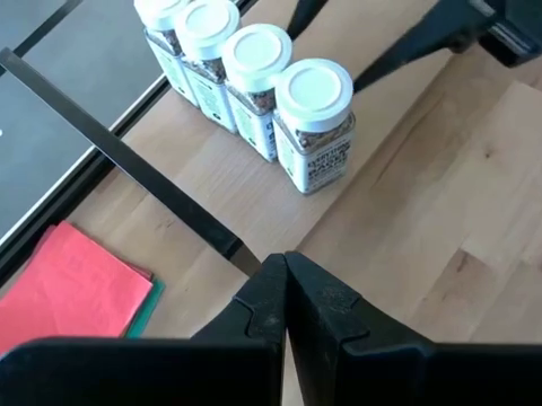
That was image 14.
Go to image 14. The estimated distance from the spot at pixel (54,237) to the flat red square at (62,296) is 6 cm.
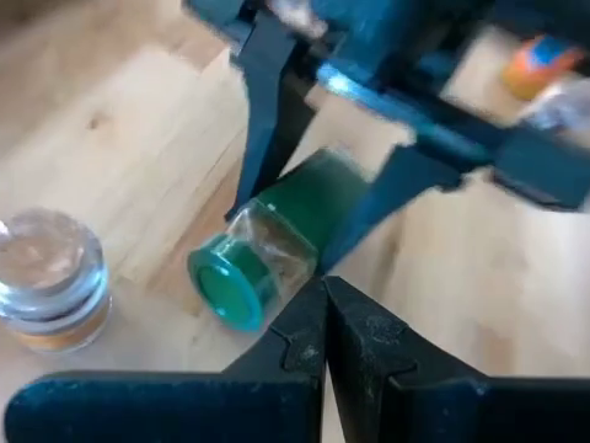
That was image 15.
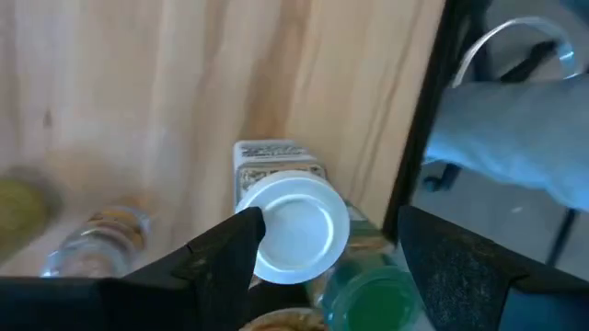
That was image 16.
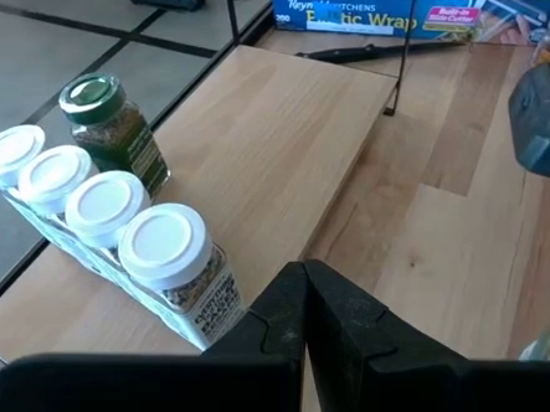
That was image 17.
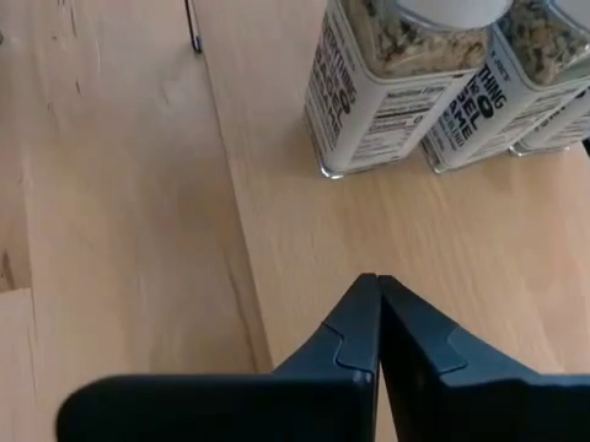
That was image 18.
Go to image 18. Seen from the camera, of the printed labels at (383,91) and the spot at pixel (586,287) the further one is the spot at pixel (586,287).
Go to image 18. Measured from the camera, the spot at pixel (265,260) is 17 cm away.
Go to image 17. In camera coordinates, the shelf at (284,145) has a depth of 38 cm.
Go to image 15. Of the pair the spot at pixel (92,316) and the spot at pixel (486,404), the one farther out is the spot at pixel (92,316).
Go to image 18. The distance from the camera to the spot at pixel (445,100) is 14 cm.
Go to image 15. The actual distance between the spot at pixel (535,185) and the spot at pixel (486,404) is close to 12 cm.
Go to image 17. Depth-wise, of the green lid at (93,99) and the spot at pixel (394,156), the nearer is the green lid at (93,99).
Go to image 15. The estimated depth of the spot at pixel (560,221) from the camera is 33 cm.
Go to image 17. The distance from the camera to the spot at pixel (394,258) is 35 cm.
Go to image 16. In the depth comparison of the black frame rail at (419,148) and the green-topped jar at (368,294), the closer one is the green-topped jar.
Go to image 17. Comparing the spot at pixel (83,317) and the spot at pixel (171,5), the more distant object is the spot at pixel (171,5).
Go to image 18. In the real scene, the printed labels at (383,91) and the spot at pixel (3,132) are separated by 20 cm, point to point.
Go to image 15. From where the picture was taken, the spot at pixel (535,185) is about 13 cm away.
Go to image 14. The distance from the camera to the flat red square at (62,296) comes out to 32 cm.
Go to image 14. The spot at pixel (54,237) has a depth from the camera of 34 cm.
